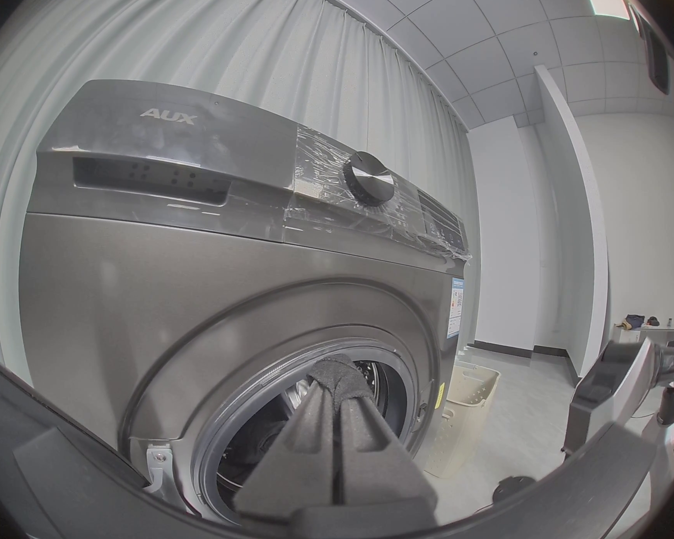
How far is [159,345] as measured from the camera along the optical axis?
4.19 inches

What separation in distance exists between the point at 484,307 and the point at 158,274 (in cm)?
282.5

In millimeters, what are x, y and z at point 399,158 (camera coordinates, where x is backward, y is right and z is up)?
(-1182, 411, 725)

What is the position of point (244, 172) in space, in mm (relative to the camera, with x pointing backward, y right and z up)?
(-130, -67, 71)

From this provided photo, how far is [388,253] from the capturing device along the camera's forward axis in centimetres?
22.8

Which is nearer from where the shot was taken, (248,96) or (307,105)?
(248,96)

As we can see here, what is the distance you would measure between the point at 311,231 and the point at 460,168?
2544 mm

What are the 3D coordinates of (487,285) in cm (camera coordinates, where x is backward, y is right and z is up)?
(-211.8, 183.3, -19.1)

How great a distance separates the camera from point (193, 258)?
0.394 ft

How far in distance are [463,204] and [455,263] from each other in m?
2.025

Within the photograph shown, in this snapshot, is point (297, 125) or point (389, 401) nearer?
point (297, 125)

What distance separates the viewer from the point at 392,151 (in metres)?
1.141

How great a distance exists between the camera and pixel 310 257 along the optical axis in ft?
0.564

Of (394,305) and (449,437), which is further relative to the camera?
(449,437)

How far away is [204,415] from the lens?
12.5cm

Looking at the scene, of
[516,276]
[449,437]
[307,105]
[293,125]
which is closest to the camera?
[293,125]

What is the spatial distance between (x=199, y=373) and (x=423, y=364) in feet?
1.044

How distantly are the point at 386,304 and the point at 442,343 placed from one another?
7.05 inches

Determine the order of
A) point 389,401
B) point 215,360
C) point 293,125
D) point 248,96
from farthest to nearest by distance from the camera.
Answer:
point 248,96, point 389,401, point 293,125, point 215,360

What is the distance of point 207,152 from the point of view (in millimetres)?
115

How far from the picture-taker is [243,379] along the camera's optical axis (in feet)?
0.481

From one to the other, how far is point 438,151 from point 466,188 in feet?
2.400

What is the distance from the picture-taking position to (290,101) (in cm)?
73.8
